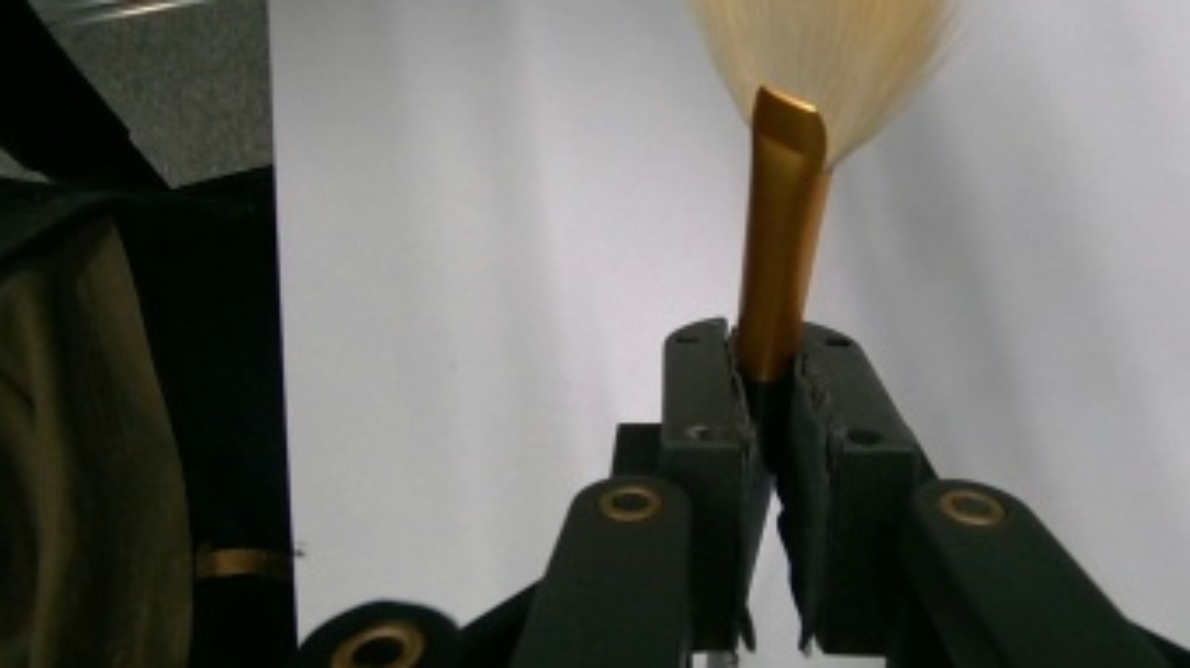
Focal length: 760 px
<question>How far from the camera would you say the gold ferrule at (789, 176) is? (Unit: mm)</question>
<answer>83 mm</answer>
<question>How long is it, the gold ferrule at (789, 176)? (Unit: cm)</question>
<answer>3.3 cm</answer>
